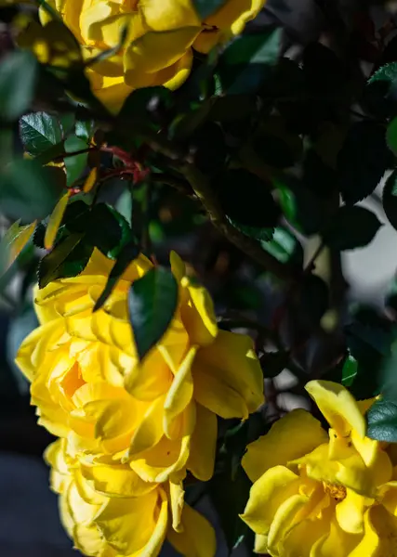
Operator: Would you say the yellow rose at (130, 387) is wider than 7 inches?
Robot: No
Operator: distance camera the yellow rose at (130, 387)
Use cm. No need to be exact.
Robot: The depth is 40 centimetres.
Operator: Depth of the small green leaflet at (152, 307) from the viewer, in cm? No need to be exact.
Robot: It's roughly 37 centimetres from the lens.
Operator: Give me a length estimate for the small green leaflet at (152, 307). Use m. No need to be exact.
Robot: It's 0.03 metres long.
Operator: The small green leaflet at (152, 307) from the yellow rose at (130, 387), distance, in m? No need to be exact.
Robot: Approximately 0.04 metres.
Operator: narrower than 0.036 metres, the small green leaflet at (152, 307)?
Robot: Yes
